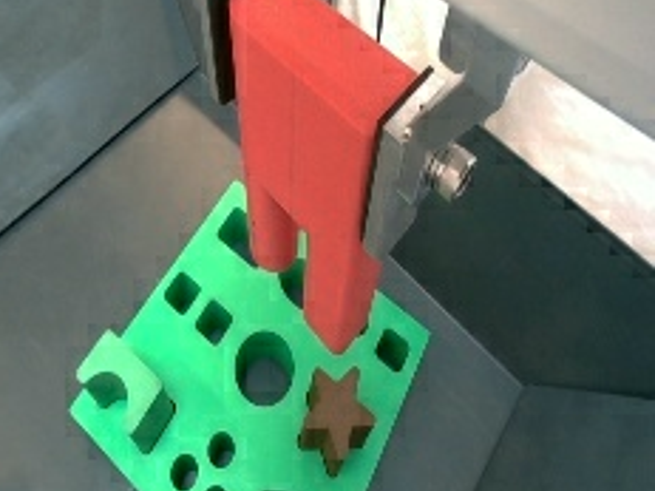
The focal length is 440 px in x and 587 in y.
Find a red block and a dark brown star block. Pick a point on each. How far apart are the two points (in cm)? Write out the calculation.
Red block: at (316, 92), depth ~ 11.7 cm
Dark brown star block: at (336, 424), depth ~ 32.3 cm
Offset in the image plane ~ 13.6 cm
Depth offset = 32.3 - 11.7 = 20.6 cm
Distance = sqrt(offset in the image plane**2 + depth offset**2) = sqrt(13.6**2 + 20.6**2) = 24.7 cm
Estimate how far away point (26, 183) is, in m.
0.50
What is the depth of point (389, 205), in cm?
11.7
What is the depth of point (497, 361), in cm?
45.1
